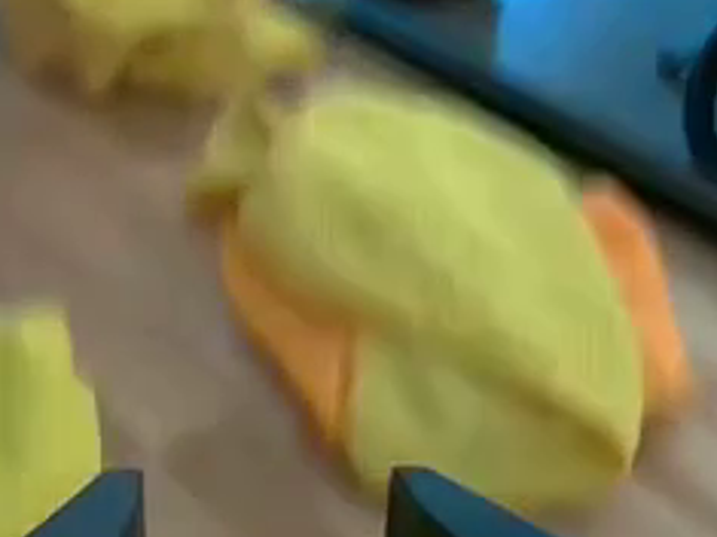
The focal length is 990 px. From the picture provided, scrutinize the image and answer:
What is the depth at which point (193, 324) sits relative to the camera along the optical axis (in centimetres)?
40.2

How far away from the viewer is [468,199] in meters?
0.419

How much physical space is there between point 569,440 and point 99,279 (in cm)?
20.3

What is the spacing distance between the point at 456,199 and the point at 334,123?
0.220ft

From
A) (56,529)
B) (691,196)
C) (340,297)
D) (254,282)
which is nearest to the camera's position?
(56,529)

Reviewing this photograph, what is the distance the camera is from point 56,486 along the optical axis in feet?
0.937

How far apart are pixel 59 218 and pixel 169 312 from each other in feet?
0.277

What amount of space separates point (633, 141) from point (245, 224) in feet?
0.736

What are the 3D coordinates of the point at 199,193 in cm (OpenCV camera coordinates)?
(-7.3, -3.4, 45.2)

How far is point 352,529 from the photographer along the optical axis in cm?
33.1

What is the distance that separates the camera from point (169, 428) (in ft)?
1.165

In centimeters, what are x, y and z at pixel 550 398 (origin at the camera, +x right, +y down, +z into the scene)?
(6.3, 4.4, 34.4)

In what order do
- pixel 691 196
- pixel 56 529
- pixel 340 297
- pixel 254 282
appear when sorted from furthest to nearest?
pixel 691 196 > pixel 254 282 > pixel 340 297 > pixel 56 529

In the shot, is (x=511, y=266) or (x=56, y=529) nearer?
(x=56, y=529)

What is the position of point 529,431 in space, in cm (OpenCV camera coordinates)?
(5.6, 5.6, 34.4)

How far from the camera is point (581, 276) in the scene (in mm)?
393

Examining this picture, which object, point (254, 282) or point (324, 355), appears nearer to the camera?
point (324, 355)

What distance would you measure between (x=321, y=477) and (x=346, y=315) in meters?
0.062

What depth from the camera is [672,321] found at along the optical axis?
1.338 feet

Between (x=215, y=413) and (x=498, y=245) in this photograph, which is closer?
(x=215, y=413)

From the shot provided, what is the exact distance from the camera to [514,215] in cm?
41.7

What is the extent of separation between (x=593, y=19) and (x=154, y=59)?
258.0cm

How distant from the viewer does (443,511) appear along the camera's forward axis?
0.307 ft
